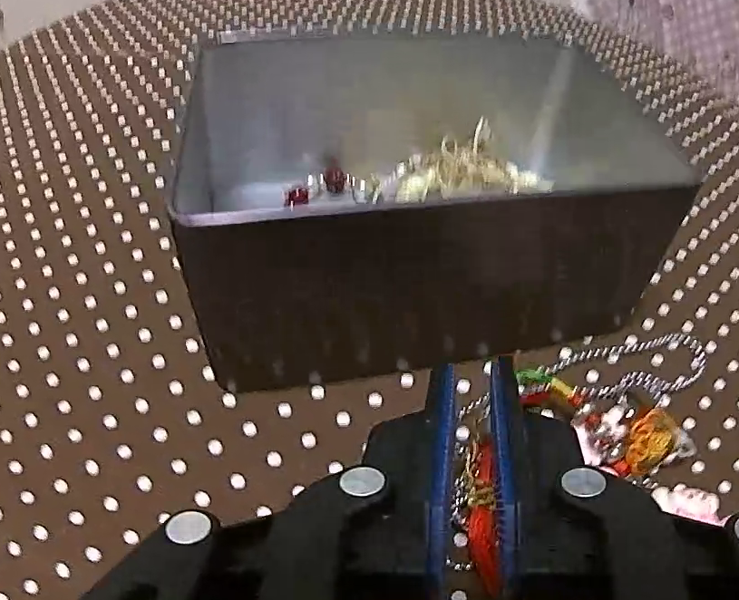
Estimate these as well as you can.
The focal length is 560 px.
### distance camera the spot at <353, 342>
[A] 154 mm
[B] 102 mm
[A] 154 mm

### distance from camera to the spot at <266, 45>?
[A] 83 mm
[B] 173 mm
[B] 173 mm

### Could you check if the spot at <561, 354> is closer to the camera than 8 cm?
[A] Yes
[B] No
[B] No

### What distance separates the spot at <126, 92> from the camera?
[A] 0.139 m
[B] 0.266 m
[B] 0.266 m

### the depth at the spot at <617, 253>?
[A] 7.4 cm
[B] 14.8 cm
[B] 14.8 cm

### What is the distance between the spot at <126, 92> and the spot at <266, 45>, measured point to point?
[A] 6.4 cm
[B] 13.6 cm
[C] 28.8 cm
[B] 13.6 cm

